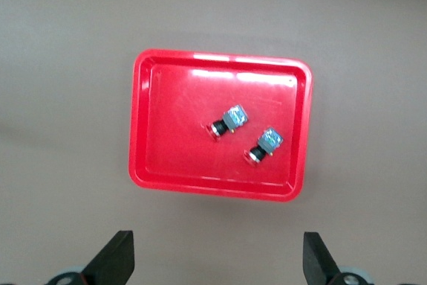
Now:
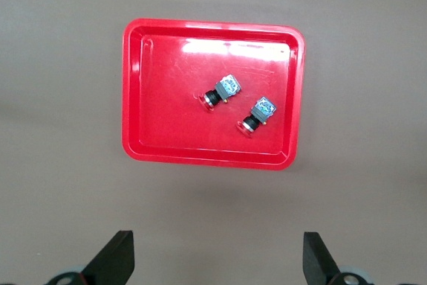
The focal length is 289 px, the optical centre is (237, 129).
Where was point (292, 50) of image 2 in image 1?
[299, 83]
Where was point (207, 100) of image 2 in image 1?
[214, 129]
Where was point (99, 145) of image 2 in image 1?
[106, 171]
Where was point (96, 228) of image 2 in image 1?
hidden
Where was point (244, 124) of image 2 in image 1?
[251, 154]
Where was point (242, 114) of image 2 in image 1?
[249, 145]
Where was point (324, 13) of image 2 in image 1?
[332, 47]
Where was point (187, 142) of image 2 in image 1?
[193, 170]
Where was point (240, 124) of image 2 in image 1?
[246, 154]
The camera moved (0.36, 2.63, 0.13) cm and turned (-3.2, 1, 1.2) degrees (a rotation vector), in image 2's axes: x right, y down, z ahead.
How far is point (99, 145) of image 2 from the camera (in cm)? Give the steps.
Same point in image 1: (106, 171)
Lens distortion: small
With the camera's turn undone = (106, 171) rotated by (3.2, -1, -1.2) degrees = (102, 158)
Parallax in y = 158 - 145 = 13 px
Pixels from centre = 158 - 129 = 29 px
Depth = (focal length * move down - pixels from centre * move ahead) / parallax = (289 * 2.63 - 29 * 0.13) / 13 = (760.07 - 3.77) / 13 = 756.3 / 13 = 58.2 cm
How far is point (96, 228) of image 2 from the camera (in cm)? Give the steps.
Same point in image 1: hidden, so can't triangulate
Depth by eye ≈ 60.7 cm
